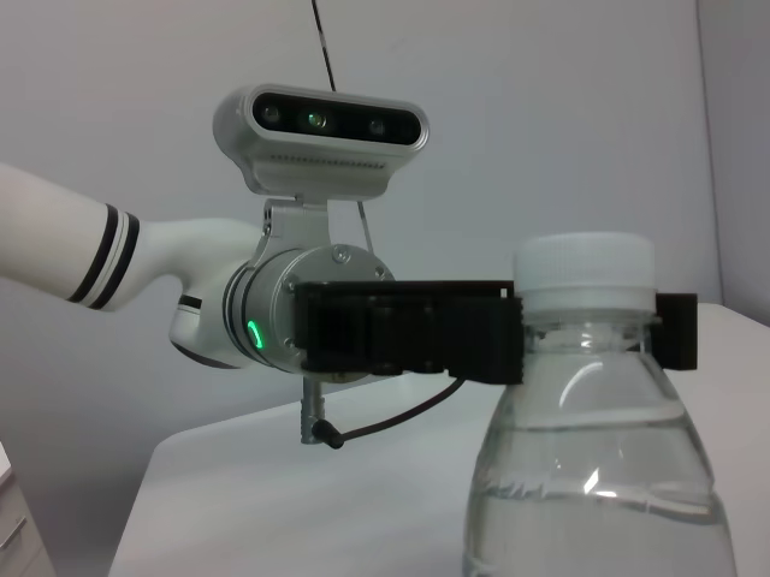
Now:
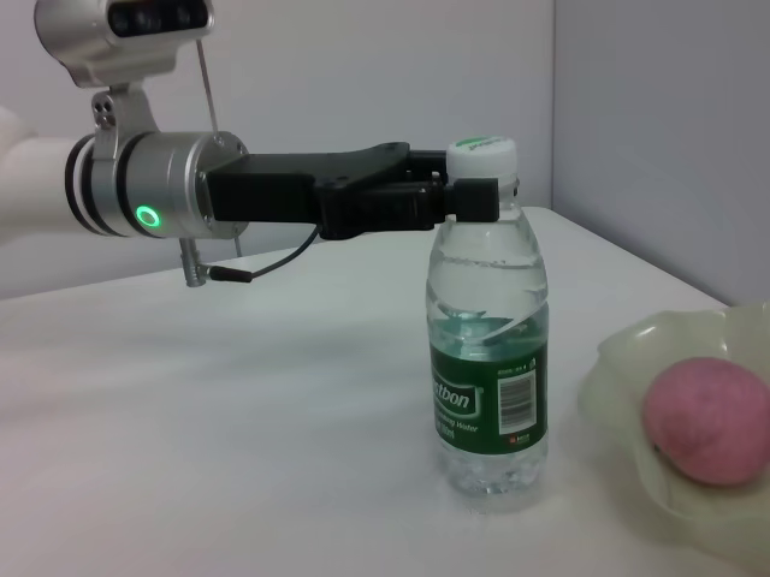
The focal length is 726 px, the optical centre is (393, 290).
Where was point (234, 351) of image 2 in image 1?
[408, 494]
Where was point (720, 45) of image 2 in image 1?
out of view
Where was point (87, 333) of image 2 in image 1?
[269, 475]
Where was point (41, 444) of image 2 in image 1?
out of view
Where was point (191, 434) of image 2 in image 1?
out of view
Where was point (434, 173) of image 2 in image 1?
moved
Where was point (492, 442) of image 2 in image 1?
out of view
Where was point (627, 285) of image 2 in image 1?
out of view
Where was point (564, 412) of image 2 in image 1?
out of view
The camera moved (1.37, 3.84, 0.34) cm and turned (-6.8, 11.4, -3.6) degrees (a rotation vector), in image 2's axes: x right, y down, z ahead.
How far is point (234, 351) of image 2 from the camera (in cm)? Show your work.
Same point in image 1: (408, 494)
Lens distortion: small
Without the rotation = (408, 494) rotated by (6.8, -11.4, 3.6) degrees = (253, 402)
Shift in y = 402 − 351 = 51 px
Pixels from centre = 402 − 290 = 112 px
Depth = (focal length × move down − pixels from centre × move ahead) / shift = (726 × 3.84 − 112 × 0.34) / 51 = (2787.84 − 38.08) / 51 = 2749.76 / 51 = 53.9 cm
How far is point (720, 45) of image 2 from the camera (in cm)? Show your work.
Same point in image 1: out of view, so can't triangulate
Depth ≈ 53.5 cm
